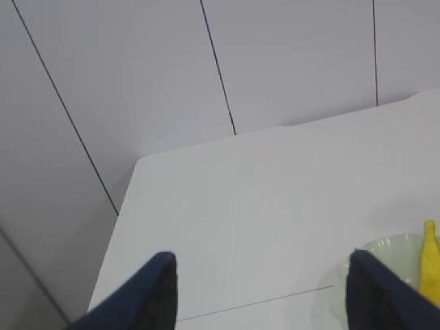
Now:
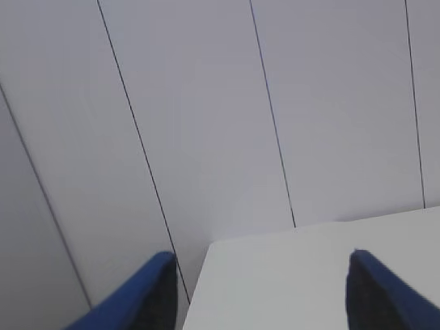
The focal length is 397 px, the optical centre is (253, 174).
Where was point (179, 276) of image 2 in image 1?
[105, 195]
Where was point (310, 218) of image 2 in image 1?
[252, 124]
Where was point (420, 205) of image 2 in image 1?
[373, 102]
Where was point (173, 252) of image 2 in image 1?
[95, 172]
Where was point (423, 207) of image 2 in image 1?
[375, 104]
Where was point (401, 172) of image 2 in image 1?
[353, 65]
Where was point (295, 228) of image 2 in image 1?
[234, 135]
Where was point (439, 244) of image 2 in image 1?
[393, 146]
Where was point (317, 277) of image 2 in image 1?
[259, 192]
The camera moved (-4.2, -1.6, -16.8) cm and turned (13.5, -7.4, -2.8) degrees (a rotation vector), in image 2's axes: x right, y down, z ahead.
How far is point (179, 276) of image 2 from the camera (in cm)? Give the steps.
Match in image 1: (105, 195)
Lens distortion: small
Corrected for the turn = (105, 195) rotated by (-13.5, 7.4, 2.8) degrees = (154, 283)
Disparity in x = 154 - 179 = -25 px
Pixels from centre = 154 - 253 = -99 px
Depth = (focal length × move right - pixels from centre × move ahead) / disparity = (397 × (-4.2) - (-99) × (-16.8)) / (-25) = (-1667.4 - 1663.2) / (-25) = -3330.6 / (-25) = 133.2 cm
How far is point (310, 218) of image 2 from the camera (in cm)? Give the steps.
Match in image 1: (252, 124)
Lens distortion: small
Corrected for the turn = (252, 124) rotated by (-13.5, 7.4, 2.8) degrees = (304, 219)
Disparity in x = 304 - 310 = -6 px, too small to triangulate
Depth by eye ≈ 126.4 cm
